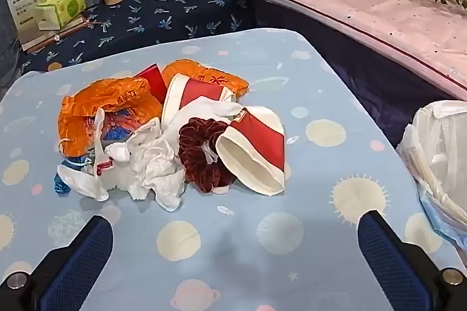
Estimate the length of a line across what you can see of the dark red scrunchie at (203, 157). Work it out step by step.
Physical size ≈ 8.6 cm
Opposite edges: (199, 118), (210, 192)
Apparent size = sqrt((210 - 199)^2 + (192 - 118)^2) = 75 px
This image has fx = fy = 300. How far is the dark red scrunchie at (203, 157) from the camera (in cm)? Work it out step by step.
Depth = focal length * physical size / apparent size = 300 * 8.6 / 75 = 34.4 cm
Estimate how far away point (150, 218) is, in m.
0.306
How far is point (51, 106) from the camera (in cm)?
47.6
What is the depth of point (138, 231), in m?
0.294
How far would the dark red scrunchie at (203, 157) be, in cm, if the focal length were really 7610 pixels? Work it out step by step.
Depth = focal length * physical size / apparent size = 7610 * 8.6 / 75 = 872.6 cm
